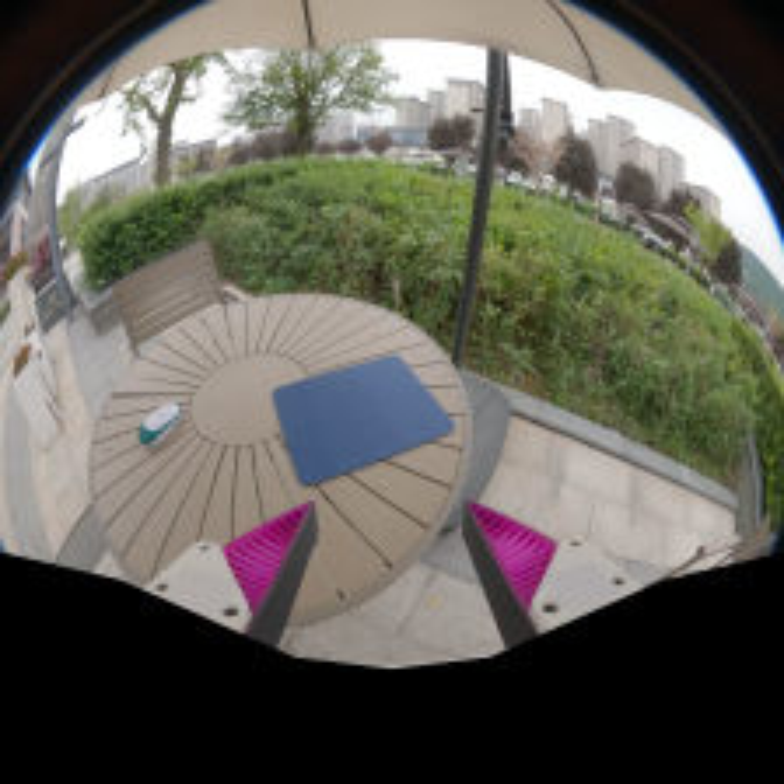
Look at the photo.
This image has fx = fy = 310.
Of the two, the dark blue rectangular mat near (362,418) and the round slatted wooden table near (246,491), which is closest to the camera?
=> The round slatted wooden table
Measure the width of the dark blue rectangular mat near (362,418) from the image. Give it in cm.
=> Approximately 25.1 cm
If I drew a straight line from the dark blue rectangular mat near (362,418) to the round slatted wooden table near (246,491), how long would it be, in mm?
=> Approximately 212 mm
